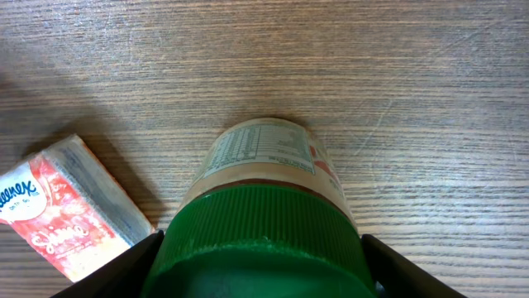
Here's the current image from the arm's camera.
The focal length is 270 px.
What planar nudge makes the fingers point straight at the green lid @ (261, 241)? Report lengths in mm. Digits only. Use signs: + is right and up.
(0, 28)

